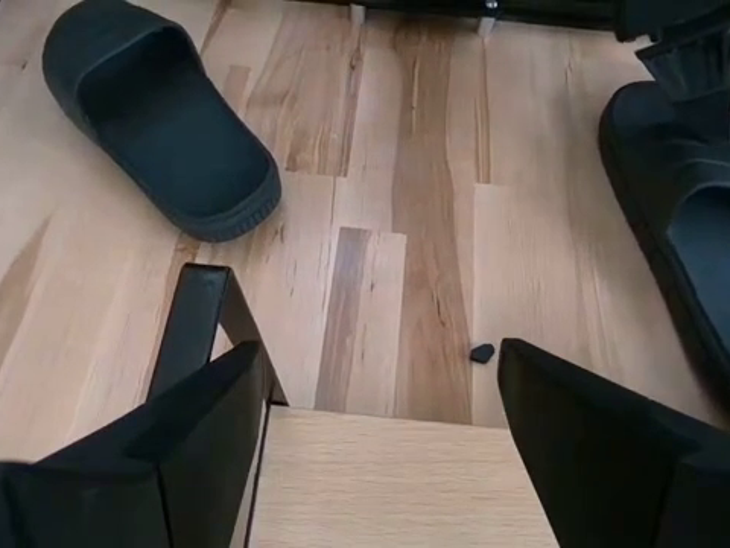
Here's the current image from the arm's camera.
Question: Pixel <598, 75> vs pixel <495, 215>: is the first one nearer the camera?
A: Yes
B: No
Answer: B: No

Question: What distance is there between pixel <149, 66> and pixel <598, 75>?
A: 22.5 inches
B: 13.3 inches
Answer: B: 13.3 inches

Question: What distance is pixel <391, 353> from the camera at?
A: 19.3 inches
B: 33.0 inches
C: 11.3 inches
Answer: C: 11.3 inches

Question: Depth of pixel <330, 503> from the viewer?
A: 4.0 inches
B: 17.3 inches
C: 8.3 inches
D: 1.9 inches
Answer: C: 8.3 inches

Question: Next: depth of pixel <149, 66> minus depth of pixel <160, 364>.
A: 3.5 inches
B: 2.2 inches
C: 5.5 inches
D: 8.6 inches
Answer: D: 8.6 inches

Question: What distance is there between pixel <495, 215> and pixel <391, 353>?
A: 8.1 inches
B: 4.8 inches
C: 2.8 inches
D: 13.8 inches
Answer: B: 4.8 inches

